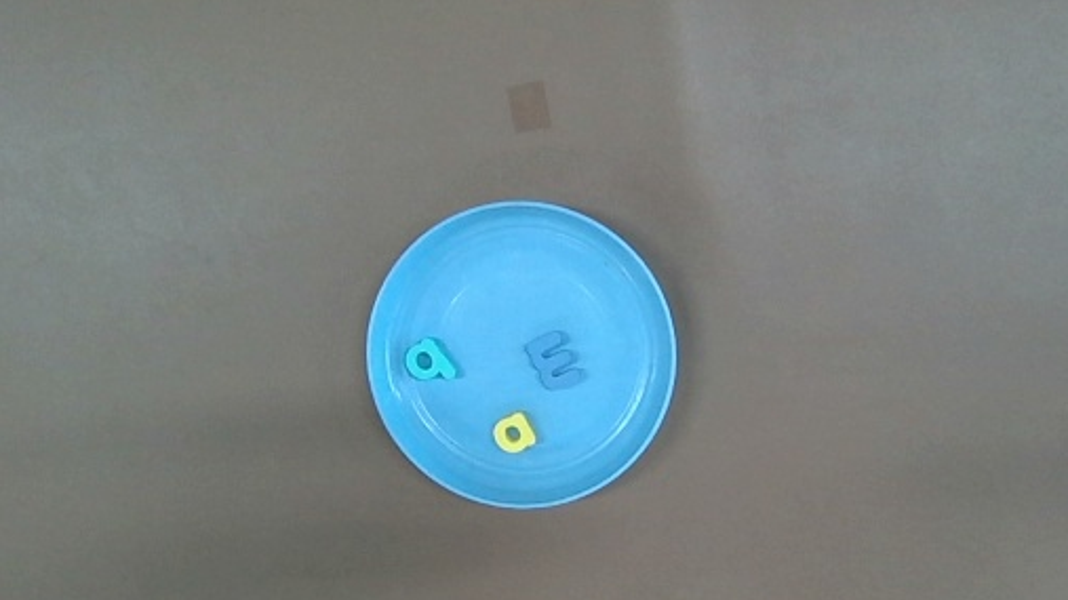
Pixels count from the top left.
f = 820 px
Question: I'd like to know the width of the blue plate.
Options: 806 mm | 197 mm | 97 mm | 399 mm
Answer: 197 mm

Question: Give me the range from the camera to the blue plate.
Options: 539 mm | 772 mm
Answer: 539 mm

